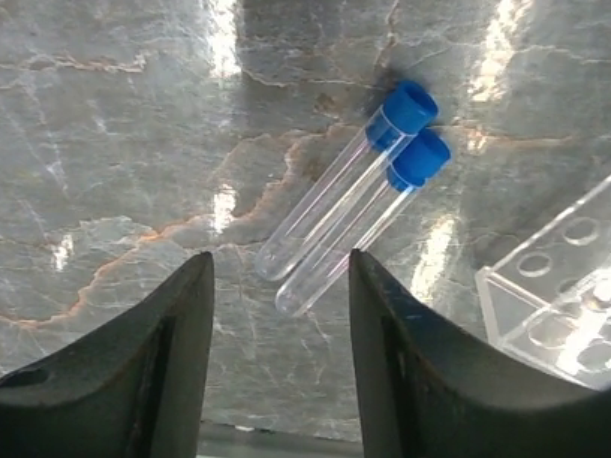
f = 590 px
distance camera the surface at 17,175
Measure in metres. 0.191 m.
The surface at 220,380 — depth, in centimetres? 26.5 cm.
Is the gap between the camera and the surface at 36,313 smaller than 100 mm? Nope.
